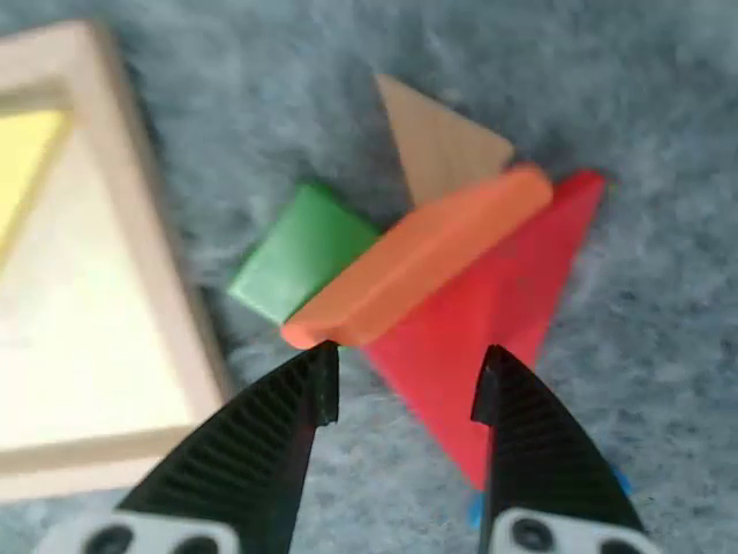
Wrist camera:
What is the depth value of the plain wooden triangle near <444, 143>? Round it. -> about 5 inches
Could you tell me whether the green block would fit into a gap 0.3 inches wide? Return a boolean. -> false
From where this photo was taken, how far away is the green block? Round it. -> about 5 inches
How far does the red triangle near <484, 313> lie from the point of view of this shot? Round it. -> about 5 inches
Please compute the straight-line distance between the red triangle near <484, 313> and the green block near <294, 255>. Round it. -> about 2 inches
